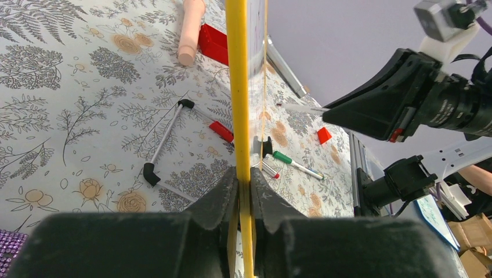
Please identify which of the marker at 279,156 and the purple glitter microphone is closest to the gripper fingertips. The purple glitter microphone.
